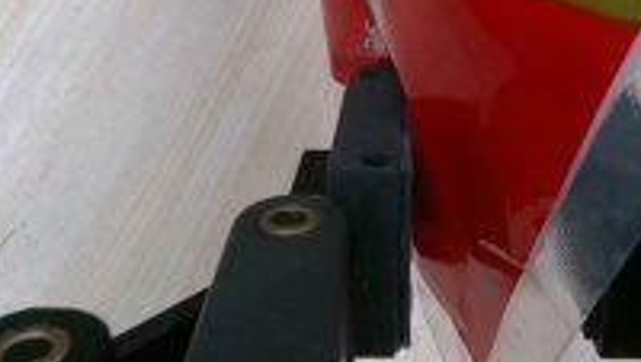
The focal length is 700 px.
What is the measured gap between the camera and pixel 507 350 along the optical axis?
0.311 ft

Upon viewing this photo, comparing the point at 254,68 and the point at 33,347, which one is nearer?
the point at 33,347

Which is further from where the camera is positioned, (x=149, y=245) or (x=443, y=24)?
(x=149, y=245)

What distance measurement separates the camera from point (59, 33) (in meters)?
0.213

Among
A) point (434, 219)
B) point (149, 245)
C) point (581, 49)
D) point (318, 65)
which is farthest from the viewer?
point (318, 65)

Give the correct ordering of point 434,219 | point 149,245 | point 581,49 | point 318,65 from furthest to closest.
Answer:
point 318,65 > point 149,245 > point 434,219 > point 581,49

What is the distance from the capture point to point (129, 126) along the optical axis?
0.674 feet

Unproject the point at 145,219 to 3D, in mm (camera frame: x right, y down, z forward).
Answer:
(-45, 10, 198)

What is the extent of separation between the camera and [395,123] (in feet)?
0.311

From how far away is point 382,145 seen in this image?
9.0 cm

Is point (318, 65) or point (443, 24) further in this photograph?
point (318, 65)

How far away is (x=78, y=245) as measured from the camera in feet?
0.637

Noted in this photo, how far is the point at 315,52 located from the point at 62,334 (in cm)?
16.2

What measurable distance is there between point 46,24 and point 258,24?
6.0 cm

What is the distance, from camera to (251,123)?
20.9cm

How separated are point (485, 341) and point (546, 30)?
0.159 ft

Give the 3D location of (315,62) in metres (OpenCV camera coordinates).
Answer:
(-0.001, -0.037, 0.217)

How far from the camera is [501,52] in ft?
0.238

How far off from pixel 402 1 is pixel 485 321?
4.5 cm

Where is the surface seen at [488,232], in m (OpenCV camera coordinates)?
(0.021, 0.007, 0.087)

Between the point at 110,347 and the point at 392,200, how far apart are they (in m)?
0.034

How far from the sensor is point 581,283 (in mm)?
80

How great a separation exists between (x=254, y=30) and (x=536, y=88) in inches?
6.24
